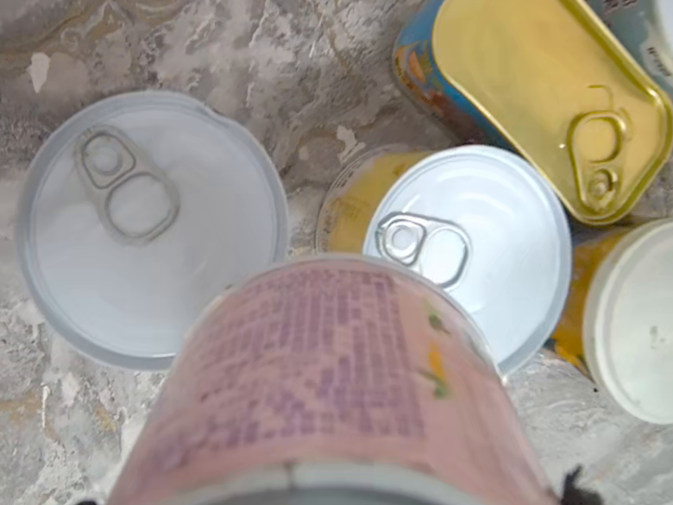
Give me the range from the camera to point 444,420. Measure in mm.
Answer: approx. 77mm
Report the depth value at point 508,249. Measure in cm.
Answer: approx. 19.5cm
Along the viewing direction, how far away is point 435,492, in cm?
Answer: approx. 6.5cm
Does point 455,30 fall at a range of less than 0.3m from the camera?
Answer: yes
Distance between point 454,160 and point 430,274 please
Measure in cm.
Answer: approx. 3.5cm
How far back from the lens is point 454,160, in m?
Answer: approx. 0.183m
